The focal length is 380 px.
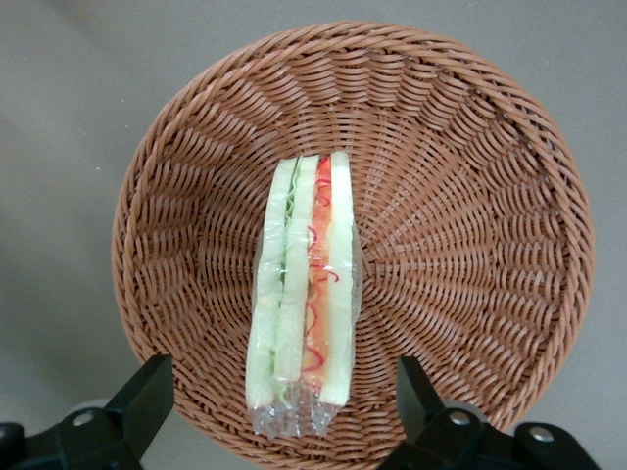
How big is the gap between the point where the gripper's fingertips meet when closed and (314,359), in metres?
0.02

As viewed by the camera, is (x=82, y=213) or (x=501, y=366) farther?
(x=82, y=213)

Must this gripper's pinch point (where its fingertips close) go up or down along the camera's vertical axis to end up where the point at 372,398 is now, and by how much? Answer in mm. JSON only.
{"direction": "down", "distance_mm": 69}

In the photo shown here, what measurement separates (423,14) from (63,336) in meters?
0.37

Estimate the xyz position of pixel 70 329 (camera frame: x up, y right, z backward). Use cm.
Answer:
(-7.3, -20.1, -30.8)

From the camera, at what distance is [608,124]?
262 millimetres

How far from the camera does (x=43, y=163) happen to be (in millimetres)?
281

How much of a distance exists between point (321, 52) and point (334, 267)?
0.12 m

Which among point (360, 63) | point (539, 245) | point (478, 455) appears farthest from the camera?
point (539, 245)

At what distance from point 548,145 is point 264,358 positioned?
0.19 meters

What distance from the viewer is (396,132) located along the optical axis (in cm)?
25.4

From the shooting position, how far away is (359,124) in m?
0.25

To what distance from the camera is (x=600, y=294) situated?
287 millimetres

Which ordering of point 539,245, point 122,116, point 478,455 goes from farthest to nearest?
point 122,116 → point 539,245 → point 478,455

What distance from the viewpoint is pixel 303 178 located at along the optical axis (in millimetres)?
232

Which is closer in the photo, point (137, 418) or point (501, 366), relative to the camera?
point (137, 418)

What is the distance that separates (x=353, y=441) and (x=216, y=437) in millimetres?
97

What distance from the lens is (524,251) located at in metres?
0.25

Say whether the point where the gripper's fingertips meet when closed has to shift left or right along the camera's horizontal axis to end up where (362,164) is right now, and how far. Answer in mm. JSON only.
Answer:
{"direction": "right", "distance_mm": 44}

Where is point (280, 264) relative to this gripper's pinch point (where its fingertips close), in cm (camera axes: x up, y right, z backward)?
(3.9, -0.7, -3.8)

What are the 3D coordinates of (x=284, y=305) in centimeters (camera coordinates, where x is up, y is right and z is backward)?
(-3.2, -1.5, -18.6)

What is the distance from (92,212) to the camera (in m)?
0.29

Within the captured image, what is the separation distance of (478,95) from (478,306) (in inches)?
5.78

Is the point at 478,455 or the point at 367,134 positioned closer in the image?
the point at 478,455

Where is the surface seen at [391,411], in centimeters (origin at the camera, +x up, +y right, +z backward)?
(-12.9, 5.6, -28.3)

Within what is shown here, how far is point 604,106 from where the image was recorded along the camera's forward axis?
0.26 metres

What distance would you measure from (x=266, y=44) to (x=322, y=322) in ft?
0.50
